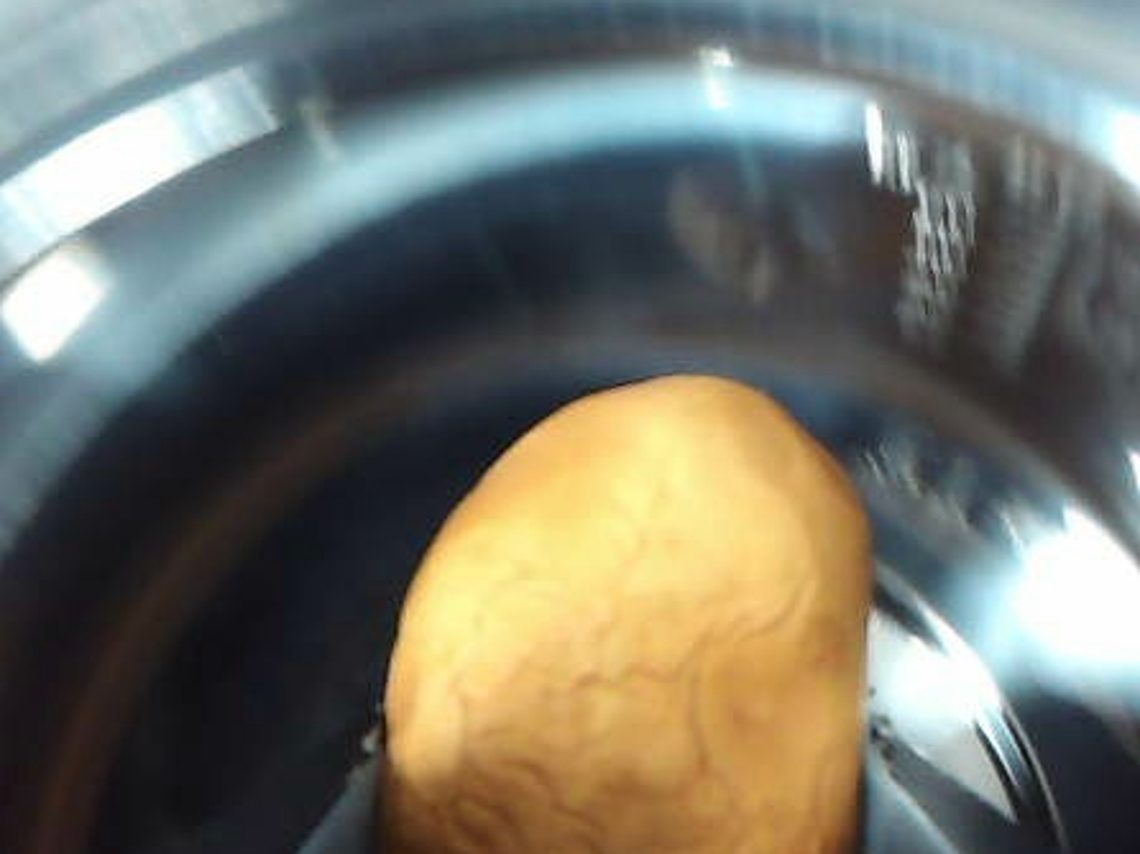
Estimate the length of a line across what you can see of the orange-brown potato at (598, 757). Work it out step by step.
True span ≈ 4.5 cm
Edge pixels: (383, 736), (861, 784)
Span in pixels = √((861 − 383)² + (784 − 736)²) = 480 px
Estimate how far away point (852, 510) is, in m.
0.118
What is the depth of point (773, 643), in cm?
10.1
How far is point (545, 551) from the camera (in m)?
0.102
